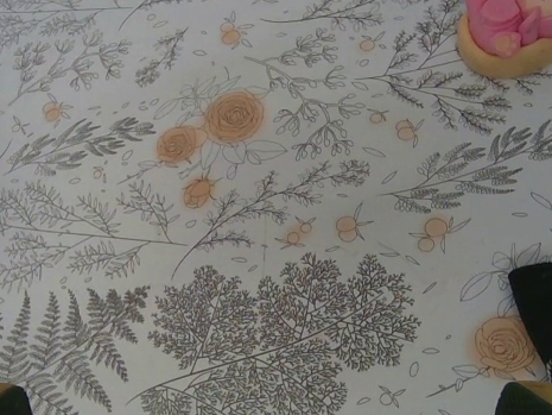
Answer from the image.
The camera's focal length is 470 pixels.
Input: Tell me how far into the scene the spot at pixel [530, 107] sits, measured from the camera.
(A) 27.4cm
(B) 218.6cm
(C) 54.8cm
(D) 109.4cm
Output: A
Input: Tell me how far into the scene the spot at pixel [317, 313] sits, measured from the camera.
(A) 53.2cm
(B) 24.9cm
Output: B
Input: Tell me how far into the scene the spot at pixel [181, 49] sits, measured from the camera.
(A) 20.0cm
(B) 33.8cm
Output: B
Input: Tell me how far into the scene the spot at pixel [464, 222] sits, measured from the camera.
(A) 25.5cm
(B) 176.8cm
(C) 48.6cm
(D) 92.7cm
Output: A
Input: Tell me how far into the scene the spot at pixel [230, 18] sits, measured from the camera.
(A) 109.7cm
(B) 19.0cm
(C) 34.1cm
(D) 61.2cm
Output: C
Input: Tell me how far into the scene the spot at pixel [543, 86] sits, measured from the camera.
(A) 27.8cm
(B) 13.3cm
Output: A
